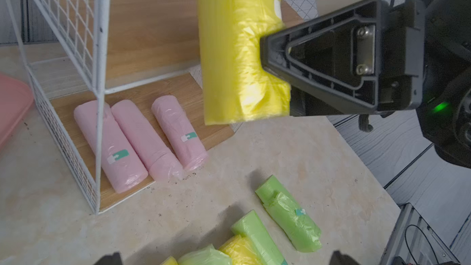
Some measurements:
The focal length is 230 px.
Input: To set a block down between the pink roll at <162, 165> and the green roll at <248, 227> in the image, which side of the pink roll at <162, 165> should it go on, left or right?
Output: Right
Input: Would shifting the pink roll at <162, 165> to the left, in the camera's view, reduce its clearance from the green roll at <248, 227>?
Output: No
